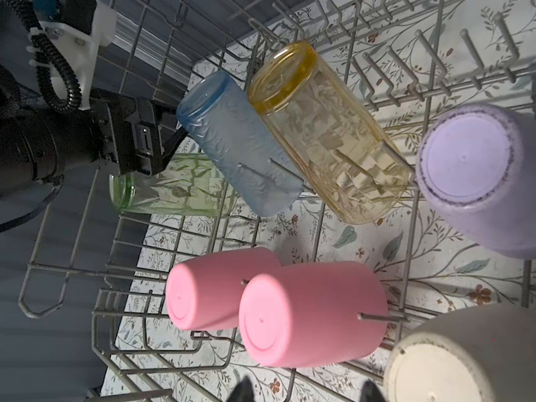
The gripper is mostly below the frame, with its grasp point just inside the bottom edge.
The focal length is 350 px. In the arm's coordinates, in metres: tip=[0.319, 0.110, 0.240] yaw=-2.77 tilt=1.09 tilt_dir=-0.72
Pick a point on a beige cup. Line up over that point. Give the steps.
Beige cup: at (482, 388)
Spot straight below the gripper: (310, 401)
Offset right in the picture ≈ 0.018 m
Offset up in the picture ≈ 0.003 m
Picture right, in the arm's axes = (cos(yaw), sin(yaw)) = (cos(-2.77), sin(-2.77)) = (-0.932, -0.363)
Picture up, in the arm's axes = (-sin(yaw), cos(yaw)) = (0.363, -0.932)
Move = offset right × picture right + offset up × picture up = 0.018 × (-0.932, -0.363) + 0.003 × (0.363, -0.932) = (-0.016, -0.009) m
New position = tip + move = (0.319, 0.110) + (-0.016, -0.009) = (0.303, 0.101) m
Distance to move = √((-0.016)² + (-0.009)²) = 0.018 m
Lined up before the move (within 0.02 m)? 0.018 < 0.02, so yes
